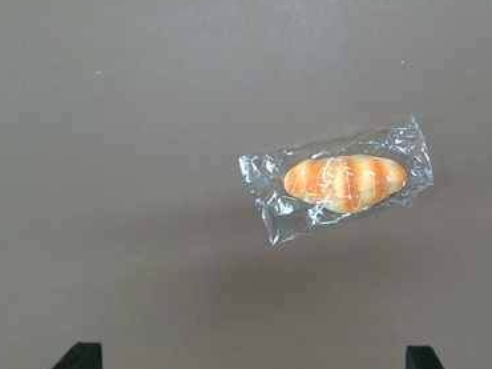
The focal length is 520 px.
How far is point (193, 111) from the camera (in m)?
0.58
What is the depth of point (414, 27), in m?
0.56
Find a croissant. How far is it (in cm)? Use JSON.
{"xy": [347, 184], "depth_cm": 55.2}
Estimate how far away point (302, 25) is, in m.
0.56
